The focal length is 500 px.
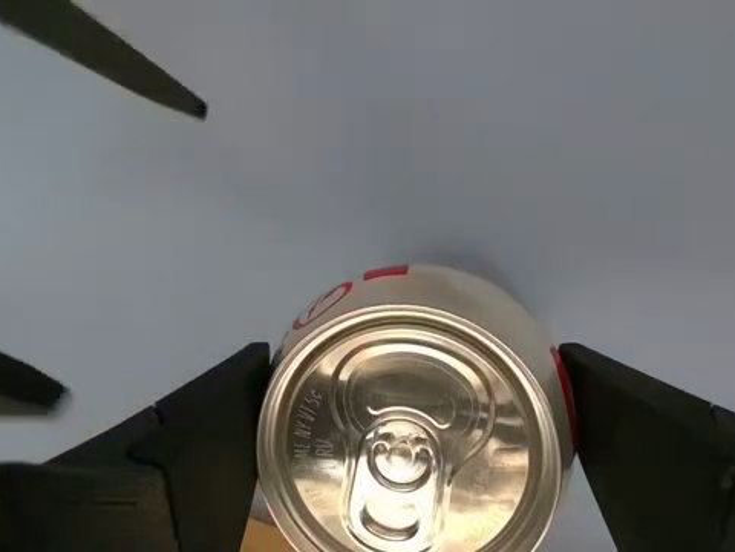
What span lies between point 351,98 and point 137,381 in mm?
209

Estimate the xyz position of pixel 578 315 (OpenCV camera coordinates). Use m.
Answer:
(0.081, 0.015, 0.190)

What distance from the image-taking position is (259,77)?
0.789ft

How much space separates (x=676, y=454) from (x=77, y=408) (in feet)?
1.160

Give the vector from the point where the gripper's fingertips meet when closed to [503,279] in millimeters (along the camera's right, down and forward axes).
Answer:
(44, -18, 92)

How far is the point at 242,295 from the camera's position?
0.847ft

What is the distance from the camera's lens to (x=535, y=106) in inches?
7.51

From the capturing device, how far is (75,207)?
312 millimetres

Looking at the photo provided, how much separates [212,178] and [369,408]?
0.198 metres

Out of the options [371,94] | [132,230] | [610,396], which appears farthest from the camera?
[132,230]

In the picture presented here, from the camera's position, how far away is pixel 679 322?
17.6cm

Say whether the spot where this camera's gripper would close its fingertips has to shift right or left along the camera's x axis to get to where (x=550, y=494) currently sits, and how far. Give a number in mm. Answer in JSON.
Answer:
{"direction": "right", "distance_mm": 23}

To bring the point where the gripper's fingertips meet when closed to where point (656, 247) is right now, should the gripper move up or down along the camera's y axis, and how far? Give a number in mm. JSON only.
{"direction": "up", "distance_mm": 30}

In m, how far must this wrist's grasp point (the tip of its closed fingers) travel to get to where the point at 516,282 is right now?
0.104

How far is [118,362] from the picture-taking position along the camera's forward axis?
305mm

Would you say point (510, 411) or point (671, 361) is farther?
point (671, 361)

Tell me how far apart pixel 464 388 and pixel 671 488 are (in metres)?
0.035

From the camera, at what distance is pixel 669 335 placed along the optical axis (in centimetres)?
17.7

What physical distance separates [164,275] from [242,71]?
0.119 metres

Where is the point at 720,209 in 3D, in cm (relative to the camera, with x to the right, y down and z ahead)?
(12.1, -2.3, 16.8)

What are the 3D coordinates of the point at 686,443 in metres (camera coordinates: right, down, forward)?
(0.044, 0.023, 0.067)

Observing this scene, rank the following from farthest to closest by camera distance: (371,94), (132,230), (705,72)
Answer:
(132,230) → (371,94) → (705,72)

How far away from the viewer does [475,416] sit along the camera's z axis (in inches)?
3.62

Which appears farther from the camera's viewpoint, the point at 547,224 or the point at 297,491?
the point at 547,224

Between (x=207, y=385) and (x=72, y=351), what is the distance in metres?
0.295

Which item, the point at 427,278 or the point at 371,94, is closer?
the point at 427,278

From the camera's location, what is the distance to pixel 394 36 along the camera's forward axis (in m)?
0.211
